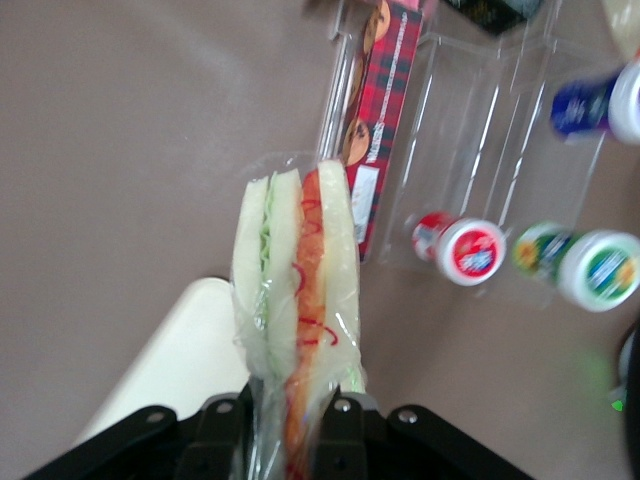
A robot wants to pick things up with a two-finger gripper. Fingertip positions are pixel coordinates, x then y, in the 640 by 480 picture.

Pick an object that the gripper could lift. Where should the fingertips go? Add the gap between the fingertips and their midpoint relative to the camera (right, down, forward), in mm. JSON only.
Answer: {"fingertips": [[439, 284], [478, 207]], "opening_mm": 79, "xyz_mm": [124, 5, 356]}

